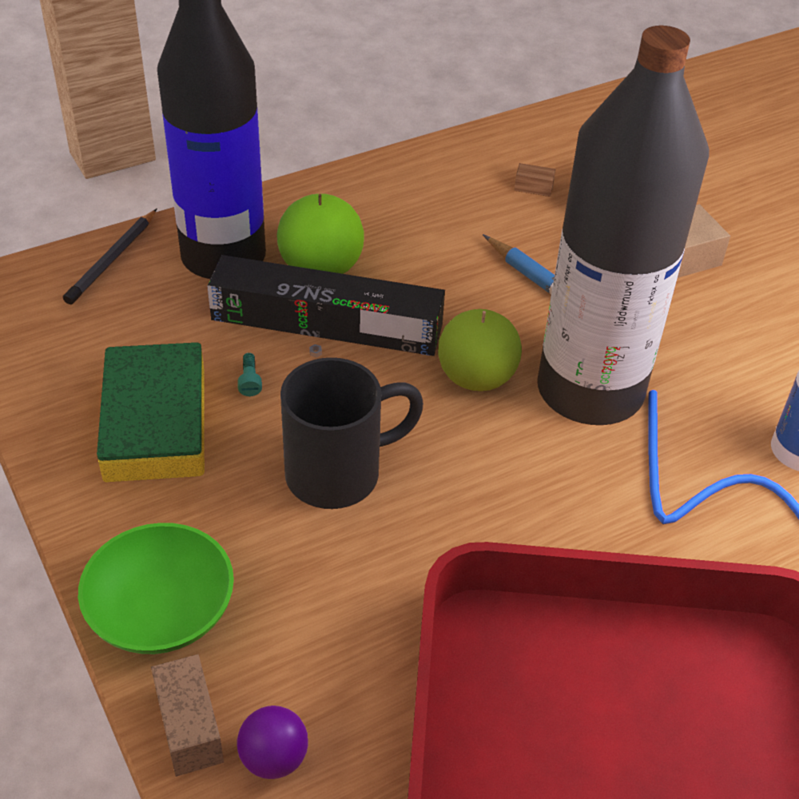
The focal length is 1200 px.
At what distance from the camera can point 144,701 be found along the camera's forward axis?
76.3 cm

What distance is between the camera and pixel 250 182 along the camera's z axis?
0.991 metres

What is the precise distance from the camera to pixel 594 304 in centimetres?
85.6

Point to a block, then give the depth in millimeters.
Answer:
(534,180), 1135 millimeters

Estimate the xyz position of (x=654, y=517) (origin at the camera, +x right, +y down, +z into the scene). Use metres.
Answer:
(0.188, 0.087, 0.880)

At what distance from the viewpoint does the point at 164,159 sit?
2374 millimetres

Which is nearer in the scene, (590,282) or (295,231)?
(590,282)

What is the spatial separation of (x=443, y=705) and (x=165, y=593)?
0.670 ft

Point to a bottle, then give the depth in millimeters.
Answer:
(623, 237), 808 millimeters

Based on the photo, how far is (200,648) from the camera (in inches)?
31.15

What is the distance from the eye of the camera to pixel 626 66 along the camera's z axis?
8.771 ft

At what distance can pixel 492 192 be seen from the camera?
114.6cm

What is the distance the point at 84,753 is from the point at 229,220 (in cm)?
81.6

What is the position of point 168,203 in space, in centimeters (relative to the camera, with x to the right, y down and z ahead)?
(-43.8, -37.3, 227.7)

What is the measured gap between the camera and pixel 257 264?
100.0cm

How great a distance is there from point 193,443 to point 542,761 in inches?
13.15

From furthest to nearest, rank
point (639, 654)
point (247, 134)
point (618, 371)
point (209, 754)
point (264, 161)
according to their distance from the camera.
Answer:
1. point (264, 161)
2. point (247, 134)
3. point (618, 371)
4. point (639, 654)
5. point (209, 754)

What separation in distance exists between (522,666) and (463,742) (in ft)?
0.225
